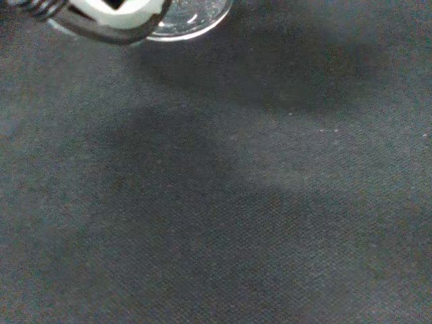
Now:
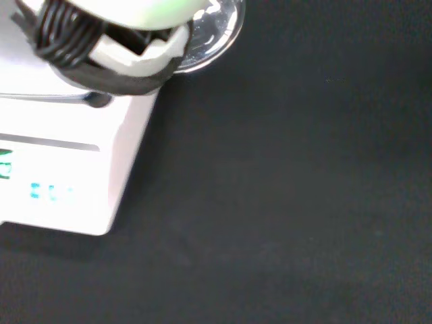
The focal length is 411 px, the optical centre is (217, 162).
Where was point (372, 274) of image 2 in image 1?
out of view
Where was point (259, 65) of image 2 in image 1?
out of view
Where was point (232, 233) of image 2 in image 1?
[218, 110]
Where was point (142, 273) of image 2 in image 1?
out of view
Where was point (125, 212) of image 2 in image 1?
out of view
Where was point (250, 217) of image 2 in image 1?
[262, 78]
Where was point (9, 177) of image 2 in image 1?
out of view
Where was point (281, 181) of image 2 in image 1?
[324, 12]
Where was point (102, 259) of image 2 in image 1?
out of view
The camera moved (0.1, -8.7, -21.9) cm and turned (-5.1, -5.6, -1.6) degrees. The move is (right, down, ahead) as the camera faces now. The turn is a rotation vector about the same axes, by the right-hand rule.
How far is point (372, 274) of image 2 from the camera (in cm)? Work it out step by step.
Match in image 1: out of view, so can't triangulate
Estimated depth: about 31.9 cm
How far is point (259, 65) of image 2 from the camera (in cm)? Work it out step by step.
Match in image 1: out of view, so can't triangulate
Estimated depth: about 44.5 cm
